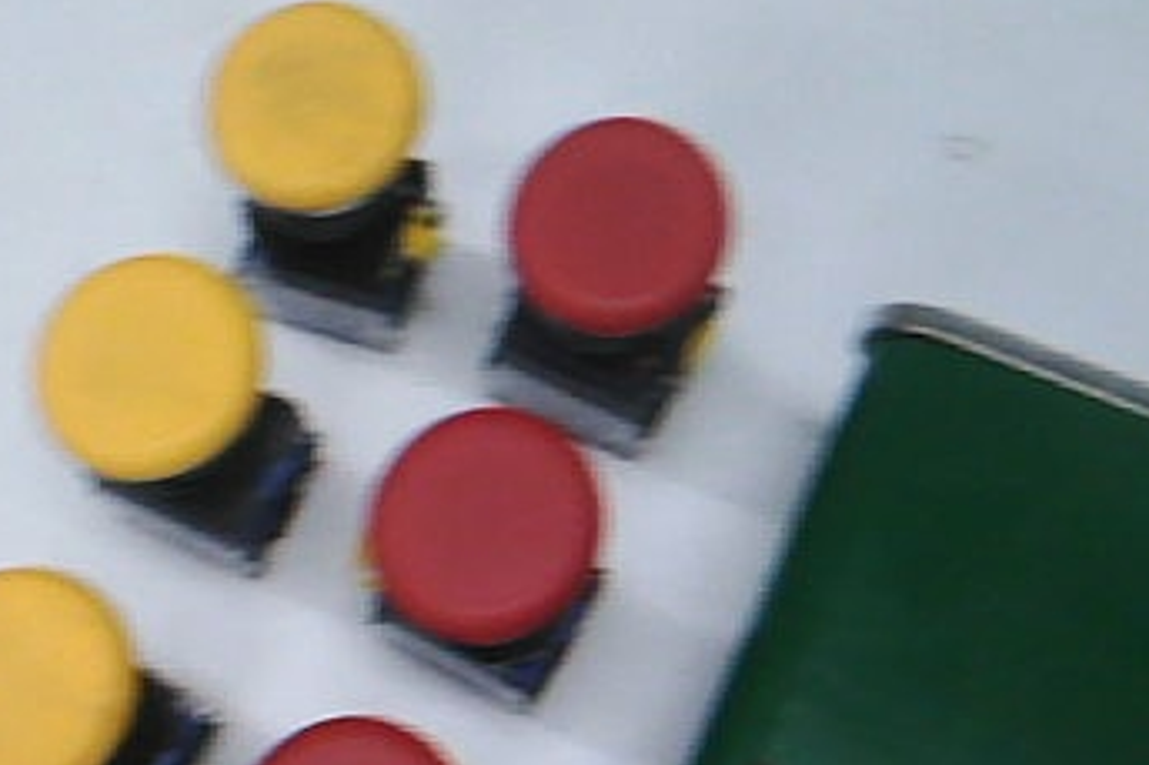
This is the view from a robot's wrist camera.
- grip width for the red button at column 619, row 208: 0.035 m
